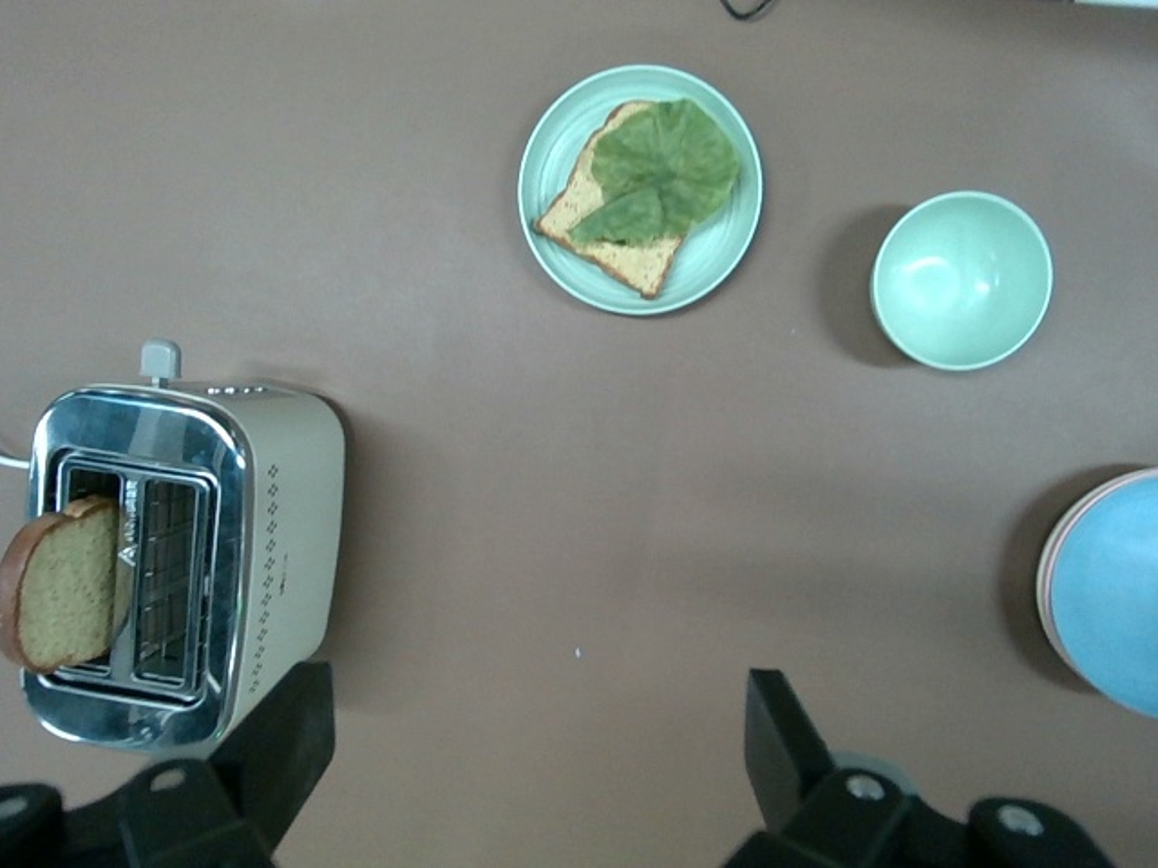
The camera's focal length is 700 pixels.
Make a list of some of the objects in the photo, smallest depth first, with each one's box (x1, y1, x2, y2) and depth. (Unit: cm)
- bread slice: [0, 497, 119, 673], 44.2 cm
- silver toaster: [22, 340, 346, 750], 45.9 cm
- green lettuce leaf: [570, 99, 740, 246], 56.3 cm
- mint green bowl: [872, 192, 1053, 371], 57.0 cm
- bread slice: [534, 99, 686, 298], 57.6 cm
- blue plate: [1037, 468, 1158, 716], 58.1 cm
- mint green plate: [517, 65, 764, 316], 58.5 cm

